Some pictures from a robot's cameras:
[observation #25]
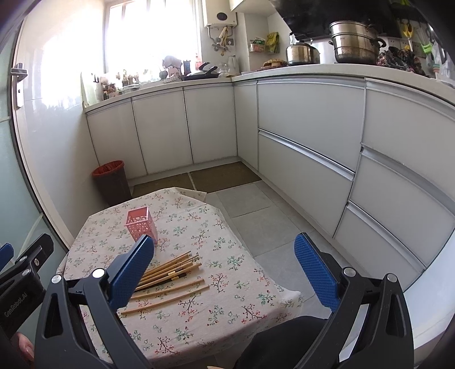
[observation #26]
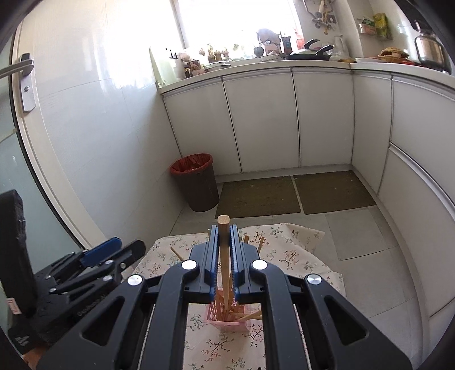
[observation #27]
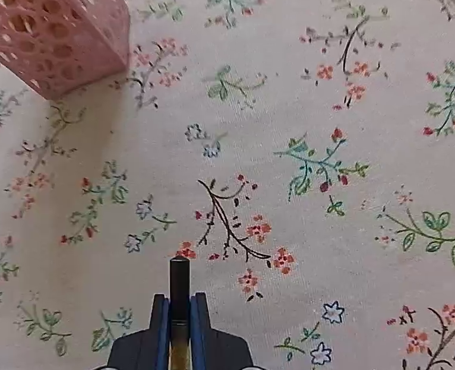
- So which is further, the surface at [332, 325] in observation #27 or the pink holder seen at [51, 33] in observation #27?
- The pink holder seen at [51, 33] in observation #27.
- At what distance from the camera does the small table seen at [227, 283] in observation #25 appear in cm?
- Roughly 38 cm.
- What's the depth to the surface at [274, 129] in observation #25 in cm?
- Roughly 93 cm.
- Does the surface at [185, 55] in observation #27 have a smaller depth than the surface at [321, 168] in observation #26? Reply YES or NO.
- YES.
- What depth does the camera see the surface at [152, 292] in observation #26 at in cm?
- Roughly 6 cm.
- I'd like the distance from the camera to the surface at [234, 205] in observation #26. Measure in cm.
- Roughly 108 cm.
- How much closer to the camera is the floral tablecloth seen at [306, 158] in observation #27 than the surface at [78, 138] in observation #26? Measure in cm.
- 26 cm.
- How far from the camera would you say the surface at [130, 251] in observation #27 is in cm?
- Roughly 18 cm.
